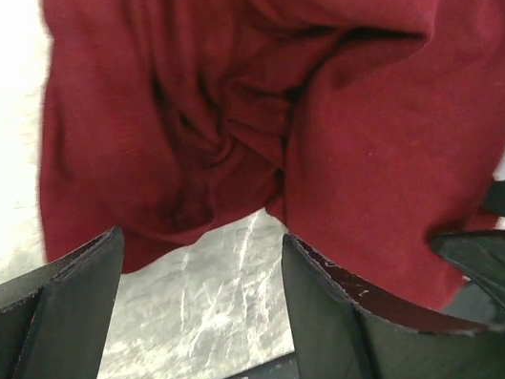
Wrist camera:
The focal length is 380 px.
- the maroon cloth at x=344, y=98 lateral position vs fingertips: 66 millimeters right
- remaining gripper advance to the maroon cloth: 68 millimeters
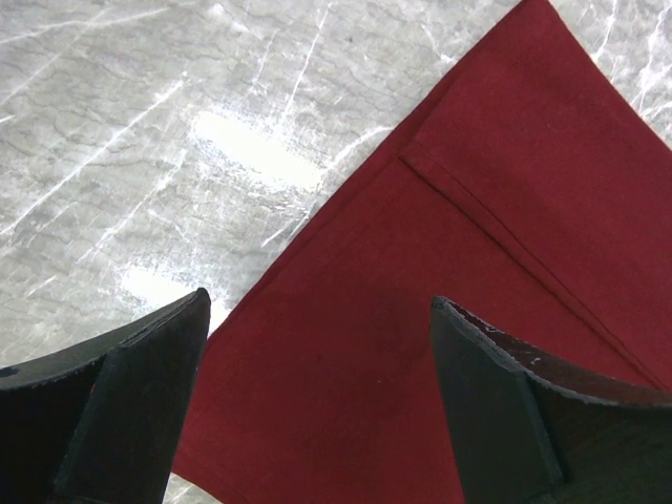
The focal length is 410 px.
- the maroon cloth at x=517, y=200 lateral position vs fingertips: 119 millimeters right
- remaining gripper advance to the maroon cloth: 110 millimeters
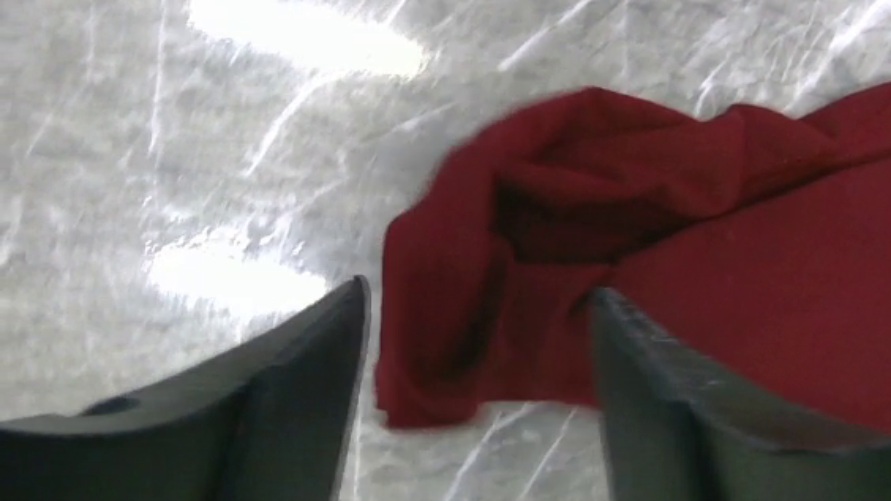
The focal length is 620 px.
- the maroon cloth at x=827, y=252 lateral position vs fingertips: 138 millimeters right
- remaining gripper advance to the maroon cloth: 72 millimeters
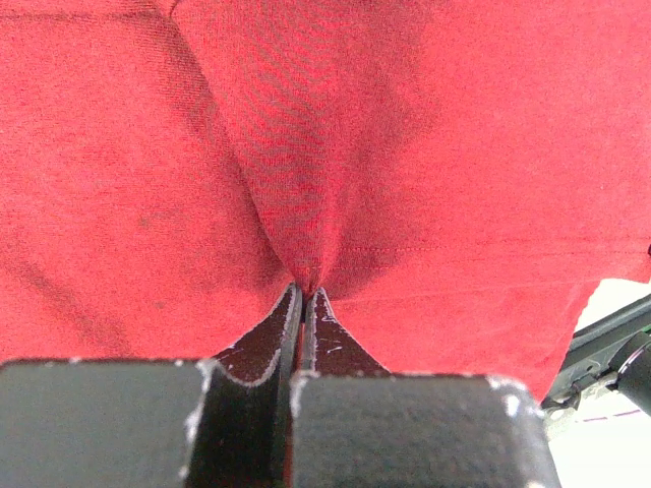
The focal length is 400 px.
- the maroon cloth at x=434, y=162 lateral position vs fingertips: 49 millimeters right
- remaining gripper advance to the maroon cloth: 44 millimeters
